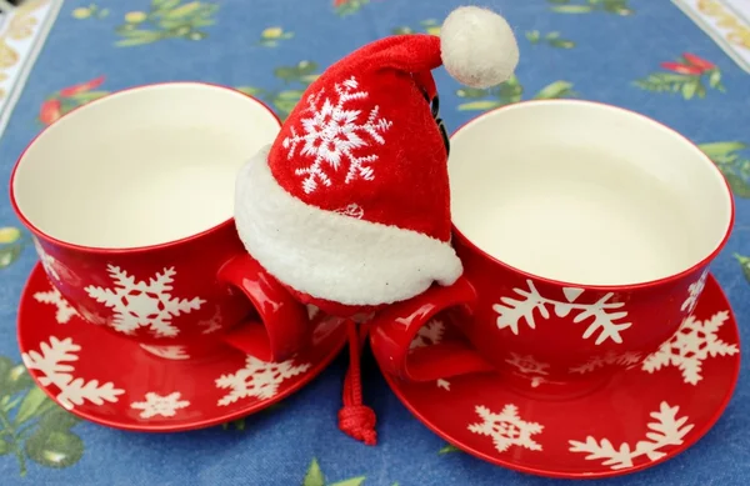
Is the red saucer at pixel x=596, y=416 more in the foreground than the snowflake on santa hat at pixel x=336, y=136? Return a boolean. false
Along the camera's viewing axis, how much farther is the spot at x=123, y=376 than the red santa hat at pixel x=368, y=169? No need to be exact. 120mm
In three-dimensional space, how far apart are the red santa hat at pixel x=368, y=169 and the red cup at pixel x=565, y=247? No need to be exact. 161mm
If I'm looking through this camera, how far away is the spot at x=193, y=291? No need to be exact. 435mm
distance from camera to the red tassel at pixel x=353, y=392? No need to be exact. 466mm
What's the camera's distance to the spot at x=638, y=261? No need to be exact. 483mm
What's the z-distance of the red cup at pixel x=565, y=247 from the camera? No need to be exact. 491mm
